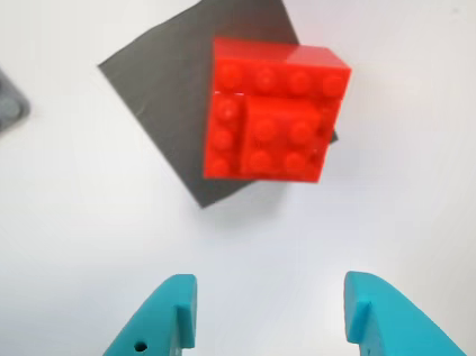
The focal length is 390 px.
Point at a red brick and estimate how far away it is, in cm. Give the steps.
Position in the image: (275, 109)
Edges: (209, 107), (337, 117)
Size in pixels = sqrt((337 - 209)^2 + (117 - 107)^2) = 128 px
Real size: about 2.9 cm
Distance = focal length * real size / size in pixels = 390 * 2.9 / 128 = 8.8 cm
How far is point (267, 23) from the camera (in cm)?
9.4
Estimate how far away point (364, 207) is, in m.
0.128
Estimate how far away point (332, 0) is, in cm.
9.3
